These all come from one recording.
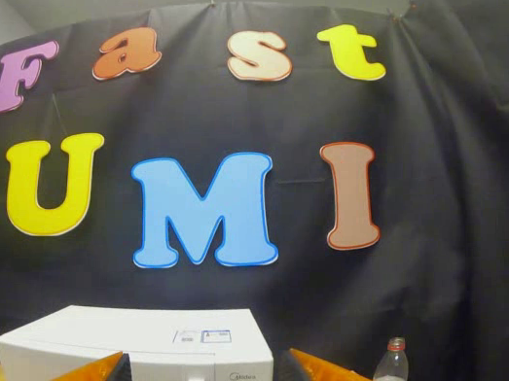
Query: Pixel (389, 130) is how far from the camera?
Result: 81.4 cm
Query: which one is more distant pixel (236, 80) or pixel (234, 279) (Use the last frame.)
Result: pixel (236, 80)
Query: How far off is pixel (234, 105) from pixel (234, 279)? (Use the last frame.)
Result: 51.0 cm
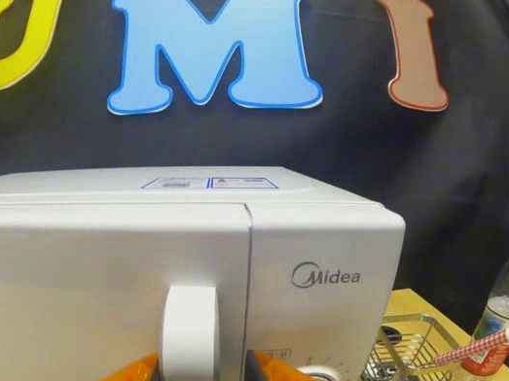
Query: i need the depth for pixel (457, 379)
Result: 24.5 cm
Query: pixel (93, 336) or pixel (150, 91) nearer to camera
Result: pixel (93, 336)
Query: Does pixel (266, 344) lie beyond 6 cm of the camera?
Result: yes
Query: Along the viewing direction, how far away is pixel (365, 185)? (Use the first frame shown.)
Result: 78.0 cm
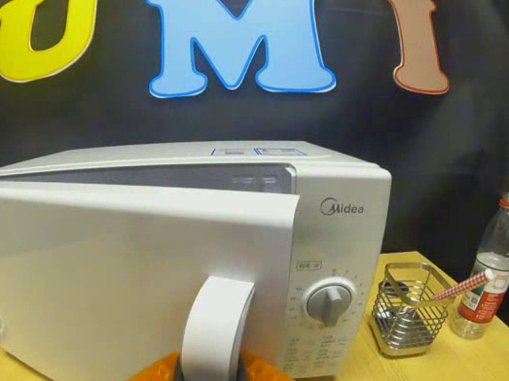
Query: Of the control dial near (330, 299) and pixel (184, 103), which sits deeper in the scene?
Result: pixel (184, 103)
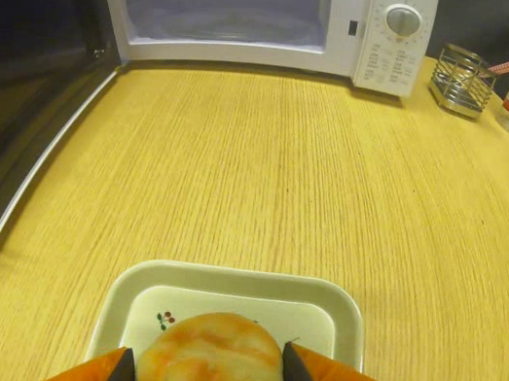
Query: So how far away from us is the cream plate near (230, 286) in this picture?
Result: 18.4 cm
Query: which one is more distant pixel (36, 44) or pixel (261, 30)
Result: pixel (261, 30)
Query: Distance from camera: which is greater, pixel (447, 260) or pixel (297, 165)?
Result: pixel (297, 165)
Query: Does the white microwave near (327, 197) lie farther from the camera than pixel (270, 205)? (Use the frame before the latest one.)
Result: yes
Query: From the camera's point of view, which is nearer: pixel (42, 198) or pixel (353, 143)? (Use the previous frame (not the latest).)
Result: pixel (42, 198)
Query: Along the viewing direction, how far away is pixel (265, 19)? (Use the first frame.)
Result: 91.7 cm
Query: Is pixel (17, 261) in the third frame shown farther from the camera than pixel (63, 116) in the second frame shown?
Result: no
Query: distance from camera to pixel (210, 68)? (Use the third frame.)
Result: 55.9 cm
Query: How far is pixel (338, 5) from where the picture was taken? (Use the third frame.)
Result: 52.4 cm
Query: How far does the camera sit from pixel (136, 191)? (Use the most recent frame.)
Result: 24.9 cm
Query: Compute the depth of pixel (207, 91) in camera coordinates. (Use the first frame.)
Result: 82.9 cm
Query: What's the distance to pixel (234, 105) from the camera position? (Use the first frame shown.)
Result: 82.2 cm
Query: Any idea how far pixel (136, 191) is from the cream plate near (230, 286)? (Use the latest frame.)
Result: 12.4 cm
